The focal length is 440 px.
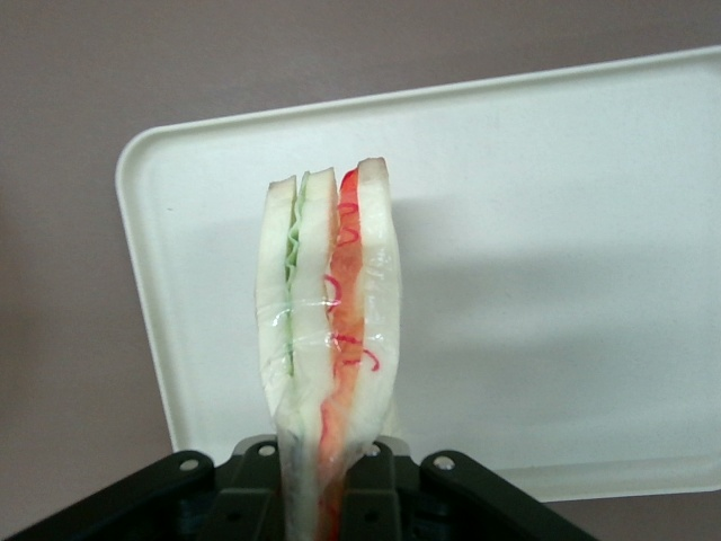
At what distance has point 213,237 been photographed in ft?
0.913

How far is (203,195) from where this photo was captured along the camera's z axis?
0.274m

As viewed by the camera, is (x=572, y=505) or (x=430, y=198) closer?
(x=430, y=198)

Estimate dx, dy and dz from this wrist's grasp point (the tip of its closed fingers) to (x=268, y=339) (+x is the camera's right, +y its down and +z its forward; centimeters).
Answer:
(-1.7, -3.3, -2.9)

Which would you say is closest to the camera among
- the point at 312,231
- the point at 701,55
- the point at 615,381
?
the point at 312,231

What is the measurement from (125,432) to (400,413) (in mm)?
197

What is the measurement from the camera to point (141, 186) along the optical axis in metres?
0.272

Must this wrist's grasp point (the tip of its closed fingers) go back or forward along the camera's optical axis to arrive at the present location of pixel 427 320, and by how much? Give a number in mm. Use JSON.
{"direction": "forward", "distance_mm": 115}

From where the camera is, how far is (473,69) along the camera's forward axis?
25.2 centimetres

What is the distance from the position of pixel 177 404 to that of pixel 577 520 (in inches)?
11.26

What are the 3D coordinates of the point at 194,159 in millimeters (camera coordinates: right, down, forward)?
(-105, -72, 270)

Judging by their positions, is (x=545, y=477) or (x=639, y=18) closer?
(x=639, y=18)

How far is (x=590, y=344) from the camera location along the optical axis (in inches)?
10.81

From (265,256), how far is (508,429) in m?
0.220

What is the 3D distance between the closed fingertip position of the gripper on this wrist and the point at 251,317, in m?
0.139

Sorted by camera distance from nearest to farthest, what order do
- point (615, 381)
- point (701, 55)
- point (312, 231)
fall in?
point (312, 231), point (701, 55), point (615, 381)

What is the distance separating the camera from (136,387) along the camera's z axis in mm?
304

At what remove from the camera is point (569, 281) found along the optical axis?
0.268 metres

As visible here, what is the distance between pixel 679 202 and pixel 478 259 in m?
0.121

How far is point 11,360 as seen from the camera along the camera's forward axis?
1.005 feet

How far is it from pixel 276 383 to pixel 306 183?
0.076 m

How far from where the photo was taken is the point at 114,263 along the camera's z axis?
0.946 ft

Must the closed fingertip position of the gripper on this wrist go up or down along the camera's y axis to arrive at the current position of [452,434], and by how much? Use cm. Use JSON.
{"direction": "down", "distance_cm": 5.3}

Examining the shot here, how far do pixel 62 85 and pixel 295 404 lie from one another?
272mm

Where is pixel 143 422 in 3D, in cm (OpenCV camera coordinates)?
(-15.6, 10.3, 30.8)

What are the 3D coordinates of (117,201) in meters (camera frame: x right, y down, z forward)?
(-0.159, -0.049, 0.281)
